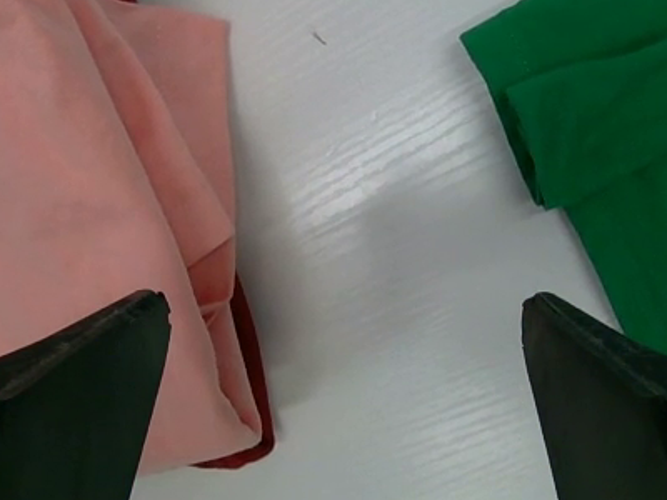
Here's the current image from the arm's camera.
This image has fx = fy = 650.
Q1. Determine whether the point at [84, 260] is located at a distance greater than 500 mm from the camera. Return a boolean.
A1. False

Q2. depth from camera for the point at [474, 410]
I need it in mm. Leave out the unit.
A2. 250

Q3. For this image, is the point at [552, 14] less than 100 mm away from the camera? Return a boolean.
A3. False

Q4. What's the straight distance from the point at [474, 410] over to the point at [199, 7]? I need it in mm. Leave out the unit.
A4. 189

Q5. Is the point at [199, 7] nearer to the point the photo was taken from than the point at [167, 237]? Return a boolean.
A5. False

Q6. What's the distance from my viewpoint to the point at [524, 72]? I need it in mm. Leave out the unit.
A6. 214

